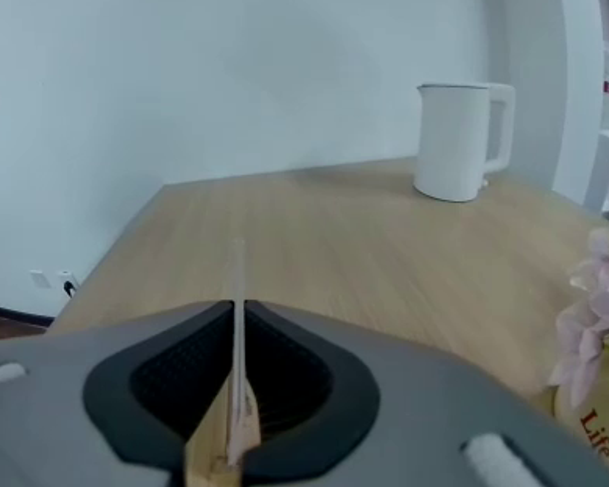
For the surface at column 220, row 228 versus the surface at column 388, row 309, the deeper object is the surface at column 220, row 228.
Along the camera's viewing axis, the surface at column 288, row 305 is 279 mm out.
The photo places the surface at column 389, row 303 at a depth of 283 mm.
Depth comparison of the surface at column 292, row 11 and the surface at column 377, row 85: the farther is the surface at column 377, row 85.
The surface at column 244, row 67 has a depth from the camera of 474 mm.
